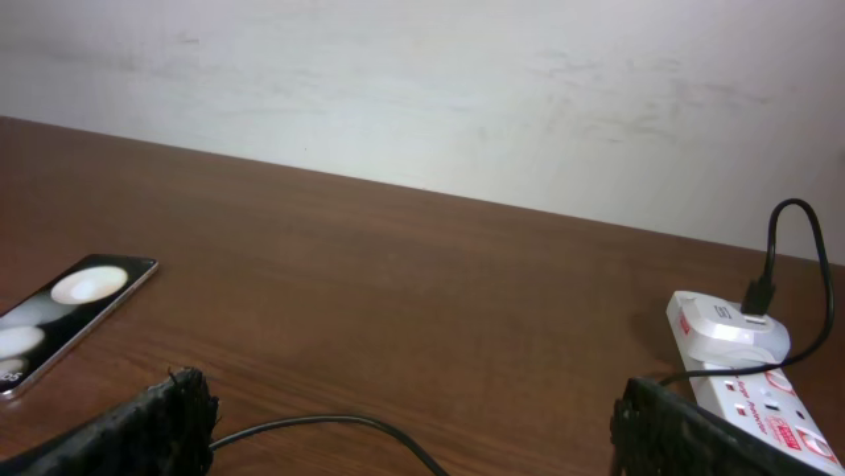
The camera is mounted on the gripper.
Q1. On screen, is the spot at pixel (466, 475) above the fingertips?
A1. no

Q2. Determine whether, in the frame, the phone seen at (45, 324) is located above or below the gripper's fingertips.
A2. above

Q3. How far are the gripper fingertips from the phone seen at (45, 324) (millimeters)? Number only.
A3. 382

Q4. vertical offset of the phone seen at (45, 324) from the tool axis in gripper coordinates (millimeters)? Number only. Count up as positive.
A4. -131

